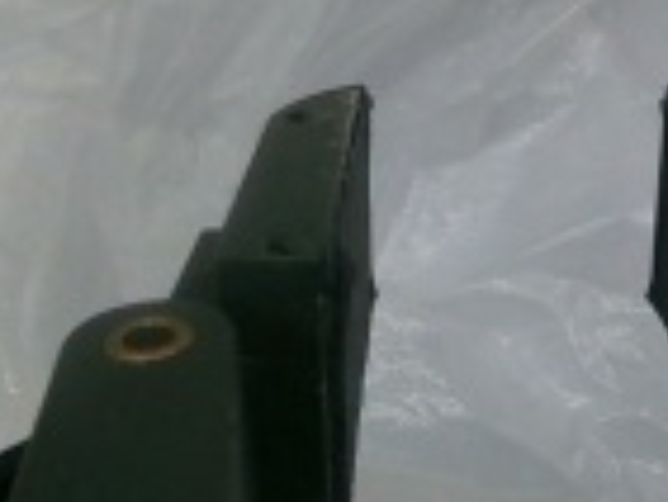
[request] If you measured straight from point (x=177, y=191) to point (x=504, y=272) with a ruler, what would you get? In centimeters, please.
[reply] About 6.0 cm apart.
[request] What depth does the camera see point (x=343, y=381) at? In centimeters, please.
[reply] Roughly 8.1 cm.
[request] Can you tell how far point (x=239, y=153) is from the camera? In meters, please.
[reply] 0.188 m from the camera.
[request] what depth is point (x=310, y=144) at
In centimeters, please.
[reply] Depth: 9.6 cm.
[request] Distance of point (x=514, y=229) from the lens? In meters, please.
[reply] It's roughly 0.170 m from the lens.
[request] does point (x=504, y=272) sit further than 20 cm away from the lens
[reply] no
